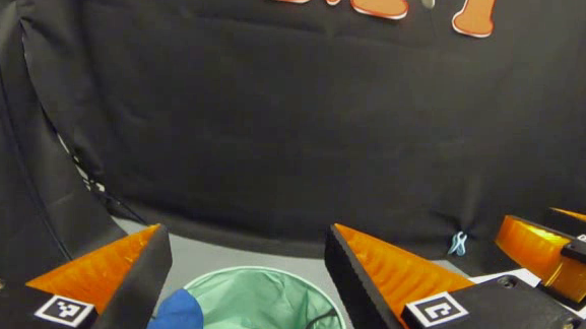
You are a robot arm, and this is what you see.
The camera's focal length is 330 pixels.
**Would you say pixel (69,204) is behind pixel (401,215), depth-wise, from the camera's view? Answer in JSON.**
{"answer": false}

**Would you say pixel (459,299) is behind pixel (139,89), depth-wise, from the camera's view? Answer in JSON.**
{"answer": false}

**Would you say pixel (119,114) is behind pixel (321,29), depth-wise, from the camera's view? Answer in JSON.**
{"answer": true}

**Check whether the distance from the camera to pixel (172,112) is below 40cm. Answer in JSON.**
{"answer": false}

